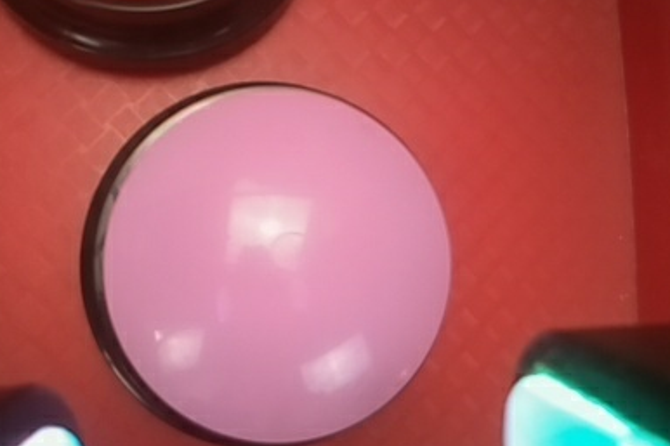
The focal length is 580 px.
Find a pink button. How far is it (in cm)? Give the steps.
Pixel: (271, 249)
Edges: (264, 85), (274, 443)
Size in pixels = √((274 - 264)² + (443 - 85)²) = 358 px
Physical size ≈ 6.8 cm
Depth = focal length · physical size / size in pixels = 580 · 6.8 / 358 = 11.0 cm
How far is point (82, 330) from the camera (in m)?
0.127
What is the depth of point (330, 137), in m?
0.113
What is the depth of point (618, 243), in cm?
15.7
